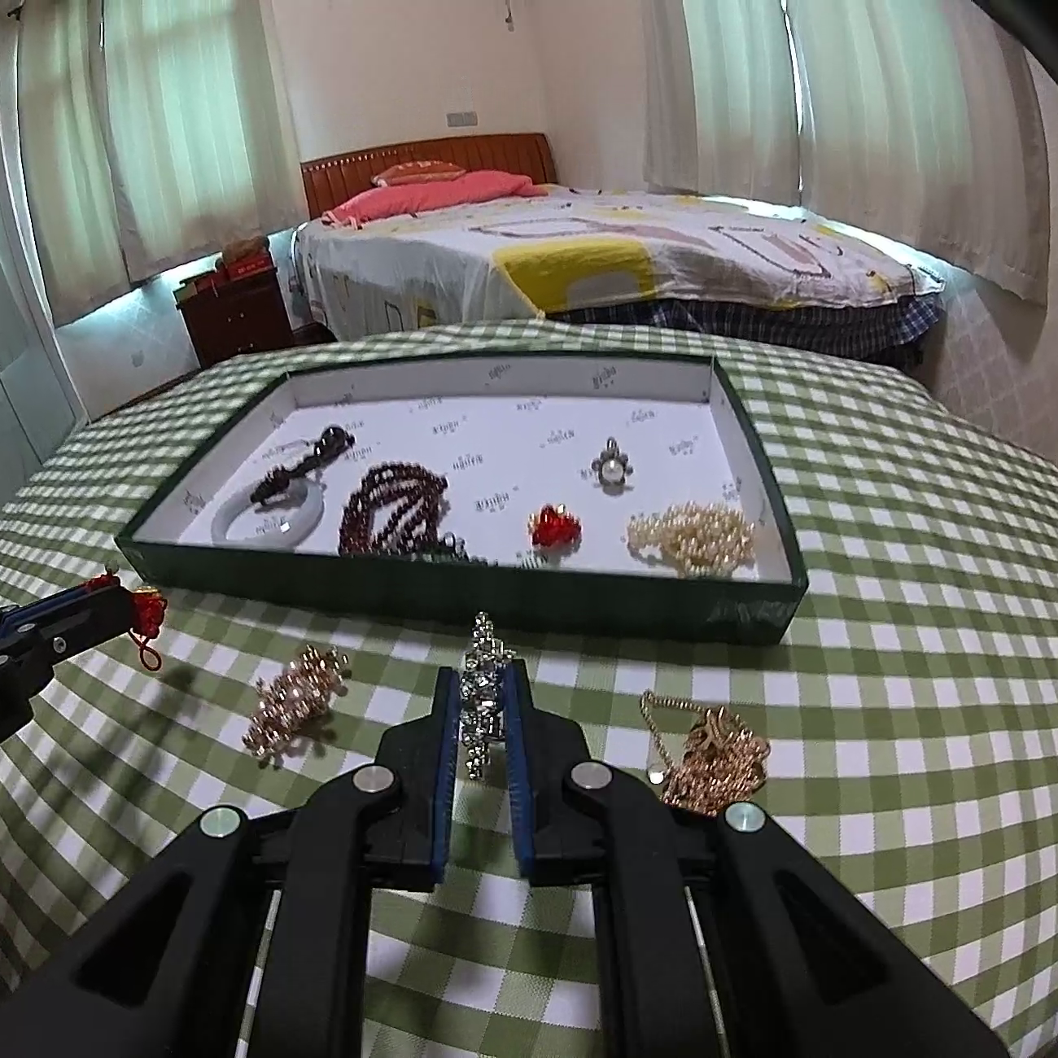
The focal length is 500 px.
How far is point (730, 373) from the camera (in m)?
0.33
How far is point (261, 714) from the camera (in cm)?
16.6
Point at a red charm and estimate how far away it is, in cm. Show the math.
Location: (556, 526)
Edge pixels: (528, 526), (580, 526)
Apparent span = 580 - 528 = 52 px
Actual span ~ 2.3 cm
Depth = focal length * actual span / apparent span = 500 * 2.3 / 52 = 22.1 cm
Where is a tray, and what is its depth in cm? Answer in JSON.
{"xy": [515, 431], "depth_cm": 30.4}
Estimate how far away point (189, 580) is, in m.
0.23
